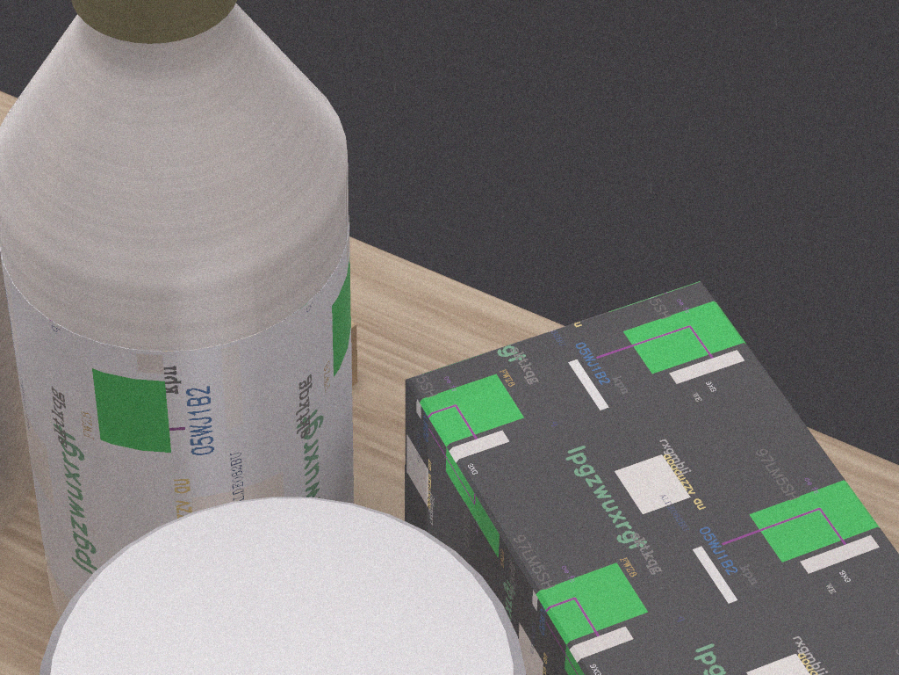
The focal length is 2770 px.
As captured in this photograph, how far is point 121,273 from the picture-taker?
49.6 centimetres

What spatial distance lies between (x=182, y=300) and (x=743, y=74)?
1.199 m

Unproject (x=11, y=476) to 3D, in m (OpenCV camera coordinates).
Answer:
(-0.096, 0.031, 0.609)

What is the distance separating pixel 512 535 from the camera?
0.538 meters

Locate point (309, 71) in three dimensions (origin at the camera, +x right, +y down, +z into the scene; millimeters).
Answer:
(-84, -159, 1663)

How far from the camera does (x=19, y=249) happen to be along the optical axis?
0.508 metres

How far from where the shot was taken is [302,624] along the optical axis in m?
0.427

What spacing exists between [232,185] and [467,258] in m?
1.064

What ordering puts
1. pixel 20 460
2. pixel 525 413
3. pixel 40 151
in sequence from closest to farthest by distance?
1. pixel 40 151
2. pixel 525 413
3. pixel 20 460

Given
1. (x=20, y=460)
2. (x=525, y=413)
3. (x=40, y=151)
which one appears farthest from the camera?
(x=20, y=460)

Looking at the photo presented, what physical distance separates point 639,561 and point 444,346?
13.3cm

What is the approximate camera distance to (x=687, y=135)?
5.347 ft

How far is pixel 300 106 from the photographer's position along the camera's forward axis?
508 mm

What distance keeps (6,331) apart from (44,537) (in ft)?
0.144

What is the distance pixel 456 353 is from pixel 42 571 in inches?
4.43

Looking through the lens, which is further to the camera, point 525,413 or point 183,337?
point 525,413

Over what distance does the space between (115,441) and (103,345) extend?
2.7 centimetres

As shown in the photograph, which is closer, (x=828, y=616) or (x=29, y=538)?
(x=828, y=616)

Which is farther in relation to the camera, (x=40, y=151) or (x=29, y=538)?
(x=29, y=538)

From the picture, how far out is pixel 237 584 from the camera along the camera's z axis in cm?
43.2

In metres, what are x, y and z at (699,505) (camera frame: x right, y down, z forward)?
(0.049, 0.033, 0.544)

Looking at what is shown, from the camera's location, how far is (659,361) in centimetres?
57.0

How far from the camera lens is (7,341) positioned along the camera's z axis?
586mm
